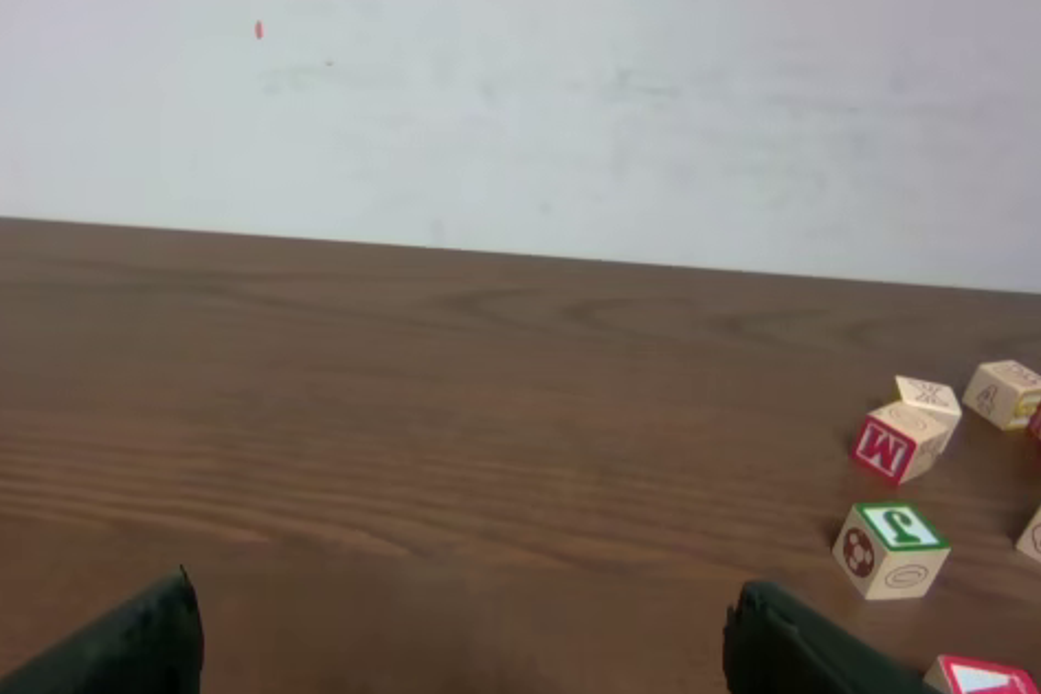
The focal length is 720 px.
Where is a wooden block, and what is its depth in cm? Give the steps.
Location: (888, 550)
Edge pixels: (850, 513), (927, 589)
Span in the image = sqrt((927 - 850)^2 + (589 - 513)^2) = 108 px
Actual span: about 4.4 cm
Distance = focal length * actual span / span in the image = 720 * 4.4 / 108 = 29.3 cm
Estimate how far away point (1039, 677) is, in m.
0.282
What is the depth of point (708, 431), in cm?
40.9
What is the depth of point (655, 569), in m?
0.317
